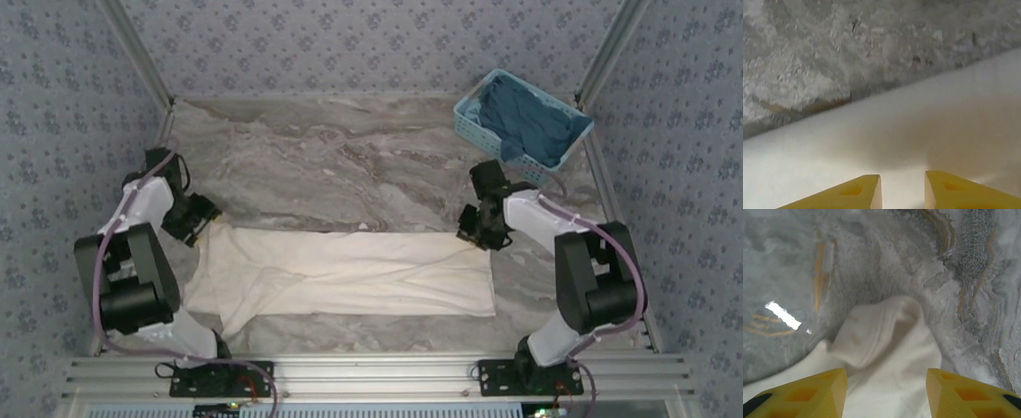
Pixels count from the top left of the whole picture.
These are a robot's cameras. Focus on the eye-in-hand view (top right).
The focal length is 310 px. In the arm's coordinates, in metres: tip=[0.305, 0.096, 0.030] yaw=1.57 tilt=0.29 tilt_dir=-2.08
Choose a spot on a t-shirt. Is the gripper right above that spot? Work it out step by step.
T-shirt: pixel (962, 117)
Spot straight below the gripper: (910, 166)
Error right in the image ≈ 0.016 m
Error up in the image ≈ 0.019 m
Image right, in the arm's axes = (cos(yaw), sin(yaw)) = (cos(1.57), sin(1.57)) = (0.001, 1.000)
Image up, in the arm's axes = (-sin(yaw), cos(yaw)) = (-1.000, 0.001)
Move = error right × image right + error up × image up = 0.016 × (0.001, 1.000) + 0.019 × (-1.000, 0.001) = (-0.019, 0.016) m
Goal = tip + move = (0.305, 0.096) + (-0.019, 0.016) = (0.286, 0.112) m
Distance to move = √((-0.019)² + 0.016²) = 0.025 m
Lined up (within 0.02 m)? 0.025 ≥ 0.02, so no
